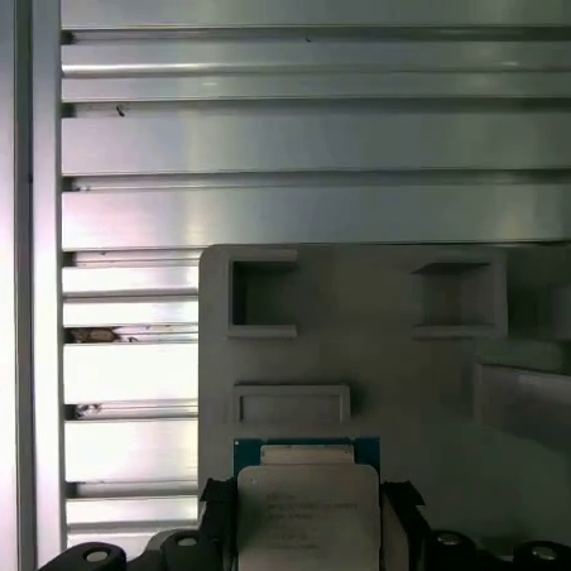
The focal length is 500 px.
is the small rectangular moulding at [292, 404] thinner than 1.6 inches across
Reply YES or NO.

YES

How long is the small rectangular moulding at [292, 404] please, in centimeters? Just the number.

5.5

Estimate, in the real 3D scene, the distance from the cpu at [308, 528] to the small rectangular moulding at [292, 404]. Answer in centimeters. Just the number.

10.2

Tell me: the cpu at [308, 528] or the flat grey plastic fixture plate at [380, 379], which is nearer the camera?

cpu

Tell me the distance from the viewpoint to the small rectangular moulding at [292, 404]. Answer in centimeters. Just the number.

24.3

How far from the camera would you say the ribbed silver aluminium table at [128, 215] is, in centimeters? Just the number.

26.2

